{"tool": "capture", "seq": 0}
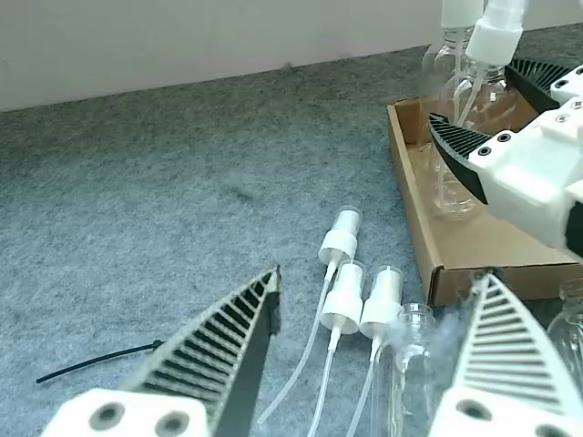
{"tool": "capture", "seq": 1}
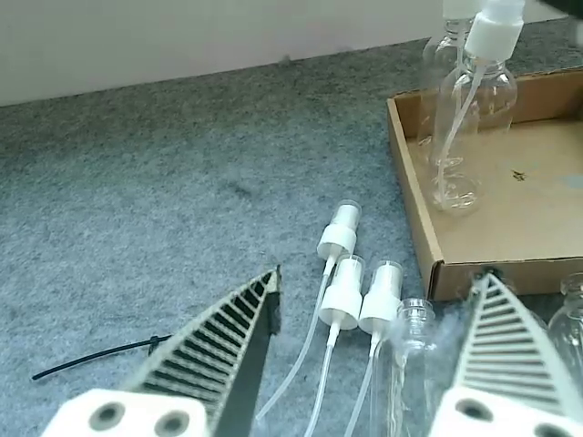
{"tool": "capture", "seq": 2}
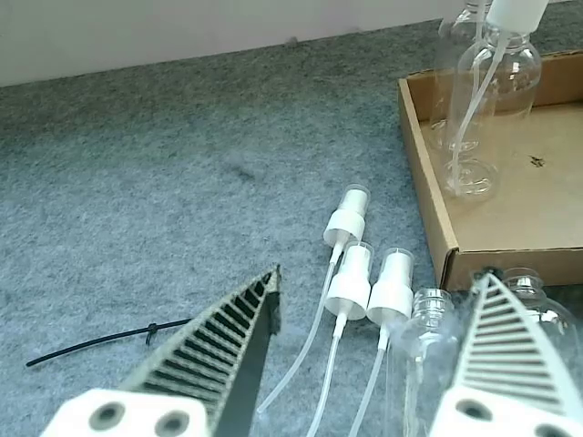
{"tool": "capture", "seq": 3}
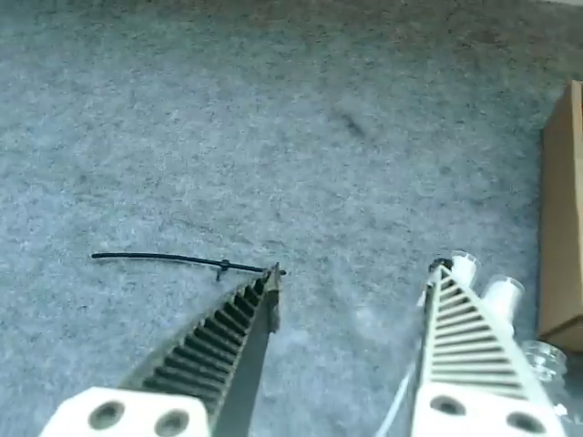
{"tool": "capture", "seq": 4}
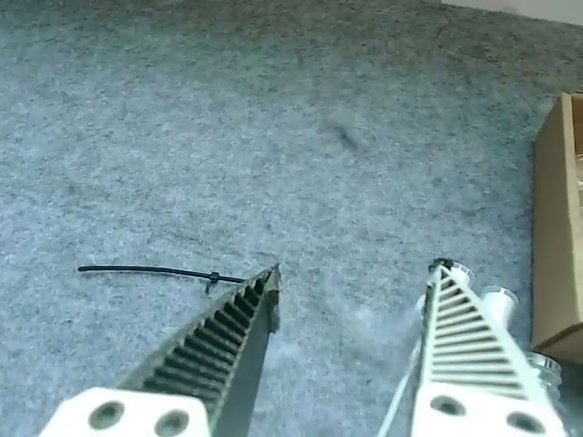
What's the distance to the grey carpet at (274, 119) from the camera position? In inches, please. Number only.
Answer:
11.5
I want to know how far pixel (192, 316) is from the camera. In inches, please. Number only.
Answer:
8.4
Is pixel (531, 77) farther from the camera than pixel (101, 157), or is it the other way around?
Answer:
pixel (531, 77)
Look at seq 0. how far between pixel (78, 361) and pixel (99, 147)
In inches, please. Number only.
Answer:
8.8
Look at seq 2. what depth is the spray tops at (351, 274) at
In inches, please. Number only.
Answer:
8.9
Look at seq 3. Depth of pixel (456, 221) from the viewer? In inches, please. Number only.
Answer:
9.6
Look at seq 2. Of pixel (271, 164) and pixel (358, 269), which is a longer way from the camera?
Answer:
pixel (271, 164)
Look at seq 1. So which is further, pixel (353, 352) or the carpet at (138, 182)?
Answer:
carpet at (138, 182)
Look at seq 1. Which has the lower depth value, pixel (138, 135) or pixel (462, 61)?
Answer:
pixel (462, 61)
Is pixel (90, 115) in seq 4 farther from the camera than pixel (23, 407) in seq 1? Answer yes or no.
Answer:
Yes.
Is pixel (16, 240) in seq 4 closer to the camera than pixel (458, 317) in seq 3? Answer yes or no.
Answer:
No.
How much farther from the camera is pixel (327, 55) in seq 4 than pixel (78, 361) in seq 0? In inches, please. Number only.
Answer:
2.8
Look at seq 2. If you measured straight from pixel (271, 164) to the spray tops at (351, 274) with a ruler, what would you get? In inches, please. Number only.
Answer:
4.9
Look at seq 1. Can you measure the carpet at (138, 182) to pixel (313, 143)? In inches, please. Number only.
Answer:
6.1
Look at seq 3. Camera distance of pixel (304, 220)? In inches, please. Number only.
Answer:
9.6
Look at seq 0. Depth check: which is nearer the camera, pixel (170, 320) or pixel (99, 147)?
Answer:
pixel (170, 320)
